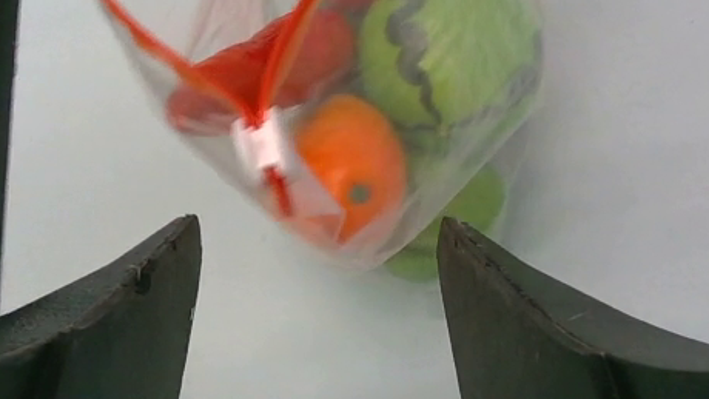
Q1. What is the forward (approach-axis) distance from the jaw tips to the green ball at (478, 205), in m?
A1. Around 0.091 m to go.

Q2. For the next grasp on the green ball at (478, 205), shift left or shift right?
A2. Going by the photo, right.

